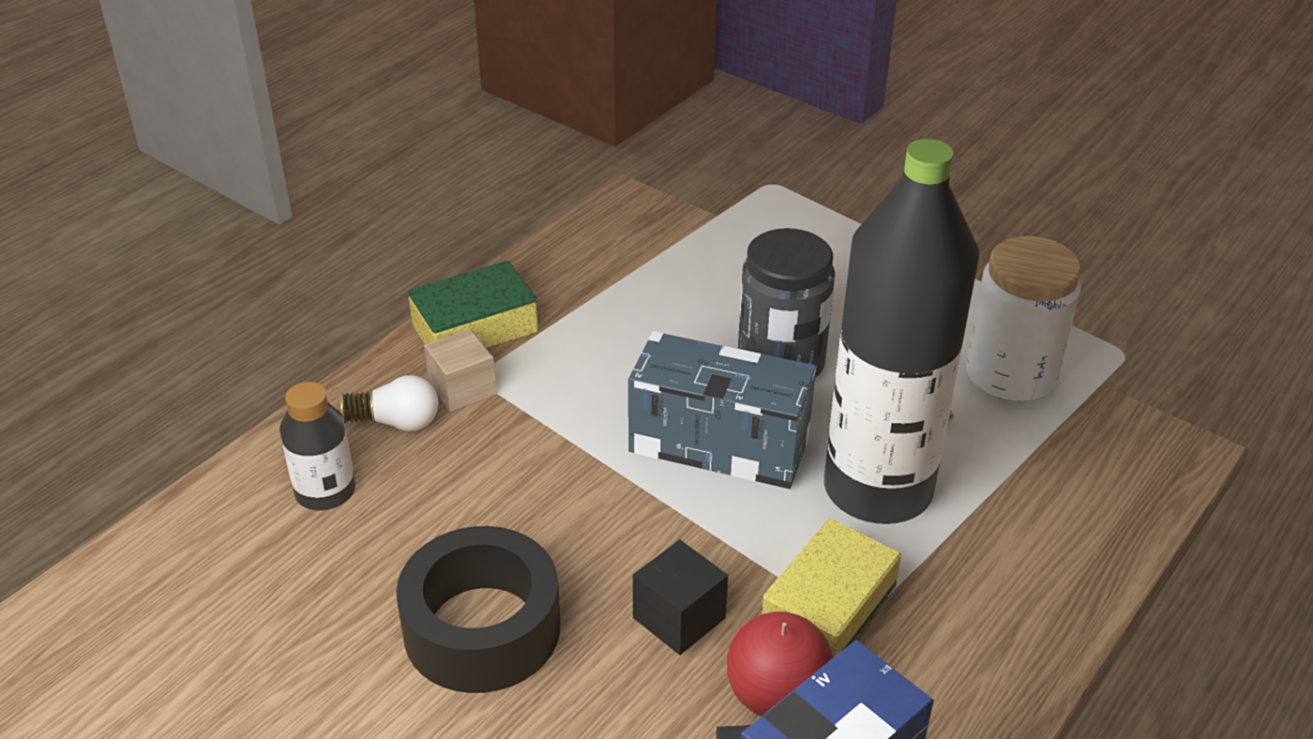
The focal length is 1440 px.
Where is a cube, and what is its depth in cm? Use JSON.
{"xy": [460, 369], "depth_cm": 119.1}
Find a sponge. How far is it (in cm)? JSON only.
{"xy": [475, 306], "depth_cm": 125.6}
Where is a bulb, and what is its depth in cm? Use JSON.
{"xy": [394, 404], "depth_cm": 116.6}
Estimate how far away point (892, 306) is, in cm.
98.3
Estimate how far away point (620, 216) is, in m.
1.43
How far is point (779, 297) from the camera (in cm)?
117.0
